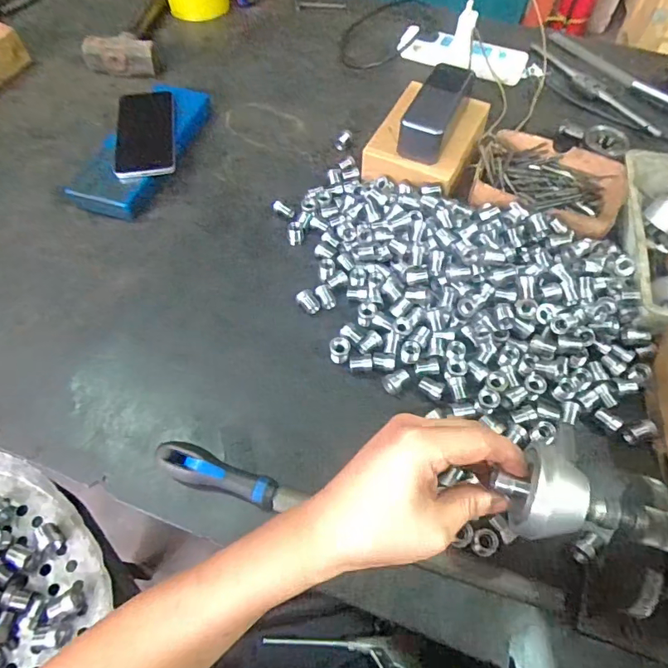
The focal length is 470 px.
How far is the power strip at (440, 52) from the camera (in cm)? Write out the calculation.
Edges: (406, 45), (528, 74)
Actual size ≈ 20.4 cm
Apparent size = √((528 − 406)² + (74 − 45)²) = 125 px
Distance from the camera = focal length × actual size ÷ apparent size = 470 × 20.4 ÷ 125 = 76.7 cm
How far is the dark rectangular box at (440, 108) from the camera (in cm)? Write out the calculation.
Edges: (455, 66), (410, 160)
Actual size ≈ 13.1 cm
Apparent size = √((455 − 410)² + (160 − 66)²) = 104 px
Distance from the camera = focal length × actual size ÷ apparent size = 470 × 13.1 ÷ 104 = 59.2 cm
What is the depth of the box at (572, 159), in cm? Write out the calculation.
Edges: (474, 179), (616, 220)
Actual size ≈ 18.9 cm
Apparent size = √((616 − 474)² + (220 − 179)²) = 148 px
Distance from the camera = focal length × actual size ÷ apparent size = 470 × 18.9 ÷ 148 = 60.0 cm
